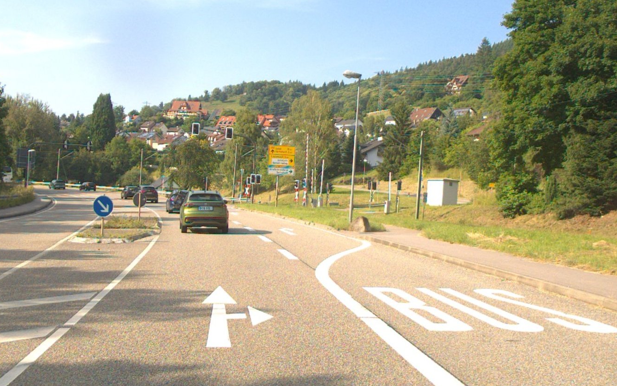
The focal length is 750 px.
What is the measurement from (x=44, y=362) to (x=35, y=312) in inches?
118

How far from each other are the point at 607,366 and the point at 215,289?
646 cm

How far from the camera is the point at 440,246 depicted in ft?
73.8

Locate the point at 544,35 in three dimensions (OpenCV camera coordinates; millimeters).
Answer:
(17219, -11017, 56172)

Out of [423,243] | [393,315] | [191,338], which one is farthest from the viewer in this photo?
[423,243]

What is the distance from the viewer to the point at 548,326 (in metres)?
9.60

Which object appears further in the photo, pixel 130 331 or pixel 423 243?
pixel 423 243

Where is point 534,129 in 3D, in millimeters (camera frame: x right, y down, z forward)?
(15784, -4219, 53685)

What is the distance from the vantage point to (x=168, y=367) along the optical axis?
6.65 m

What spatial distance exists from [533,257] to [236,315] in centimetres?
1093

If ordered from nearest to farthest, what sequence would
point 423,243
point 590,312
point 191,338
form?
point 191,338
point 590,312
point 423,243

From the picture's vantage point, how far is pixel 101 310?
9822mm

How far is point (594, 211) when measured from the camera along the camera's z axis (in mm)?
50457

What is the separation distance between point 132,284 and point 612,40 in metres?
44.1

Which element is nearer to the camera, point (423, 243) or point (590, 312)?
point (590, 312)

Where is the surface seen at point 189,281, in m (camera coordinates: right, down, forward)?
(-2.10, 1.49, 13.16)

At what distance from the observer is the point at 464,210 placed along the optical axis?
222ft

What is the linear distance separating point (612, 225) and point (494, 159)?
1530 cm

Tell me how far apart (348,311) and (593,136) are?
46.3m

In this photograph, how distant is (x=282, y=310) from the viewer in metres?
10.1

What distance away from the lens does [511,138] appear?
58115 millimetres

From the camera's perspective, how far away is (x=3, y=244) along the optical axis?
68.4ft

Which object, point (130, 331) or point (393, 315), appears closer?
point (130, 331)
